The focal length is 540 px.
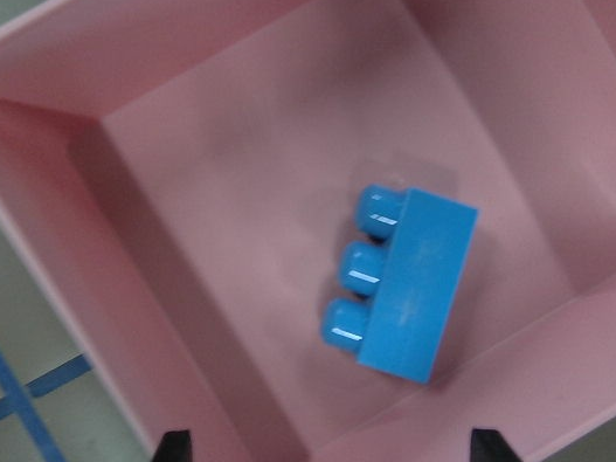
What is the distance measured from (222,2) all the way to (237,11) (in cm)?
1.7

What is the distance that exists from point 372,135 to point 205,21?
108mm

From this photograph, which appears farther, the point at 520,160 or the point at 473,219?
the point at 520,160

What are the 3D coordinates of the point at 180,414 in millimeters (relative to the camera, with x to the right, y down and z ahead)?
(-56, 81, 236)

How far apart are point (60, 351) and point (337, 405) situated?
6.21 inches

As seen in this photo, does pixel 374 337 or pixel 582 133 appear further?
pixel 582 133

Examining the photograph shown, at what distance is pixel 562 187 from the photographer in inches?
12.45

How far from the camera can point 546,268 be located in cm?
31.4

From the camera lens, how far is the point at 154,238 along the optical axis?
0.981ft

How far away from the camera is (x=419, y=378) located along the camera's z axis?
10.80 inches

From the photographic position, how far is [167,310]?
298mm

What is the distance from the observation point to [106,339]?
0.212 metres

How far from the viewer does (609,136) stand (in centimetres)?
31.9

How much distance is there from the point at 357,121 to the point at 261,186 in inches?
2.58

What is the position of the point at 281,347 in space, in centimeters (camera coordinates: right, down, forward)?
(-1.5, 6.6, 30.2)

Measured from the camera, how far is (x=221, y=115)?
30.4cm

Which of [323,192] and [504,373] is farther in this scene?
[323,192]

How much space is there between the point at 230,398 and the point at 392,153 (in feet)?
0.540

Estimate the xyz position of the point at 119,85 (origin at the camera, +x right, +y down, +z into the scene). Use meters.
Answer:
(-0.096, -0.074, 0.276)

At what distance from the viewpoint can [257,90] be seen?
30.5 centimetres

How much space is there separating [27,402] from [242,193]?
167mm
